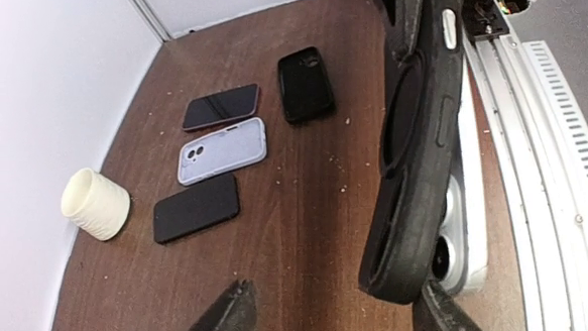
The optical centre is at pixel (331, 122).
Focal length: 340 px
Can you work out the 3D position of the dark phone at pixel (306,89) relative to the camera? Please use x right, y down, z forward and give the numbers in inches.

(-1.6, -2.0, 20.4)

